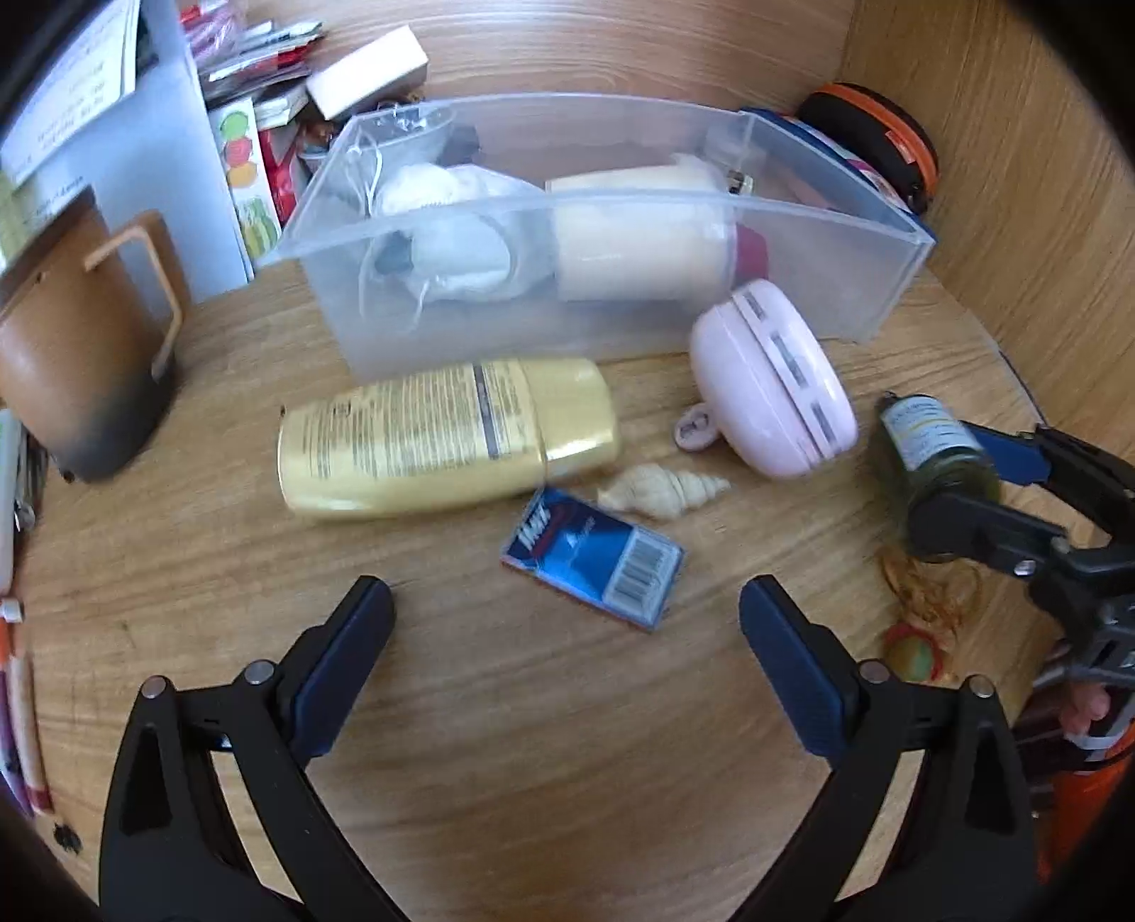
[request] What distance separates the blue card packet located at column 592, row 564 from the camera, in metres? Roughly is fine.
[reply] Around 0.12 metres.
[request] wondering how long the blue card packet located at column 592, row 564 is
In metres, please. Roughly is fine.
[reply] Around 0.05 metres.
